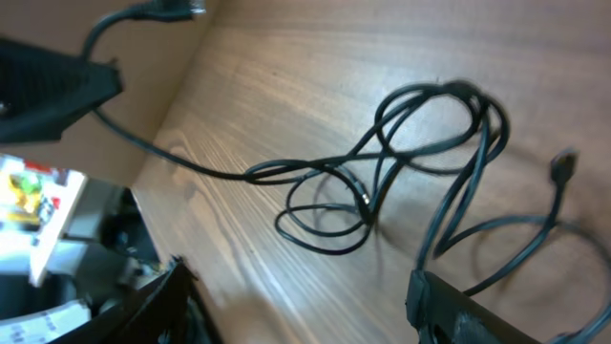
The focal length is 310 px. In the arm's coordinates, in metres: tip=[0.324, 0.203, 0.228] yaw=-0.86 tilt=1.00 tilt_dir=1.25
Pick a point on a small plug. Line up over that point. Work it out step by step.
Small plug: at (563, 166)
Where the gripper would land: (474, 291)
Error right in the image ≈ 0.084 m
Error up in the image ≈ 0.094 m
Image right, in the arm's axes = (cos(yaw), sin(yaw)) = (cos(-0.86), sin(-0.86)) = (0.652, -0.758)
Image up, in the arm's axes = (-sin(yaw), cos(yaw)) = (0.758, 0.652)
Move = error right * image right + error up * image up = 0.084 * (0.652, -0.758) + 0.094 * (0.758, 0.652) = (0.126, -0.002) m
Target = tip + move = (0.324, 0.203) + (0.126, -0.002) = (0.450, 0.201) m
Distance to move = sqrt(0.126^2 + (-0.002)^2) = 0.126 m
Lined up already (within 0.02 m)? 0.126 >= 0.02, so no
